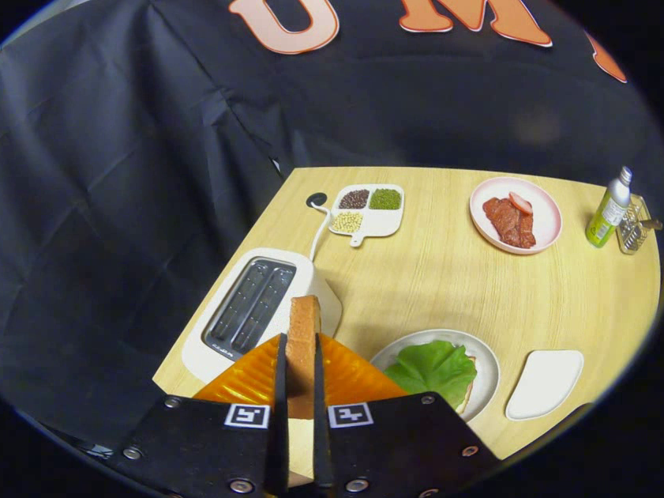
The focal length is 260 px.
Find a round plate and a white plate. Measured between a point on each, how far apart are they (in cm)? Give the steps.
Round plate: pixel (488, 370), depth ≈ 22.9 cm
White plate: pixel (383, 220), depth ≈ 50.3 cm
Gap across the image ≈ 25.7 cm
Depth gap = 50.3 − 22.9 = 27.4 cm
Distance = √(gap across the image² + depth gap²) = √(25.7² + 27.4²) = 37.6 cm
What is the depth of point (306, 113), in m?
0.776
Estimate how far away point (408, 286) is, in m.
0.399
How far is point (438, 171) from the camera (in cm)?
55.6
